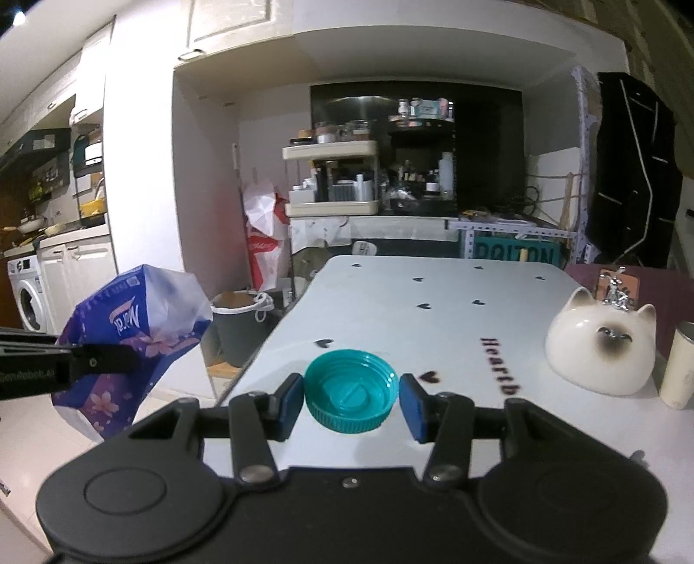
For this image, determine the depth of the point at (558, 522).
3.7 cm
how far is the point at (225, 204) from the point at (293, 252) in real life
51.2 cm
Distance between the point at (378, 178) and the point at (378, 163) please
5.6 cm
camera to the point at (182, 530) distance pls
3.7 cm
The point at (378, 163) is how far from the camera?
103.3 cm
From this vantage point, how far off is the point at (225, 204)?
136.1 cm
Give me the depth of the point at (252, 262).
132.2 cm
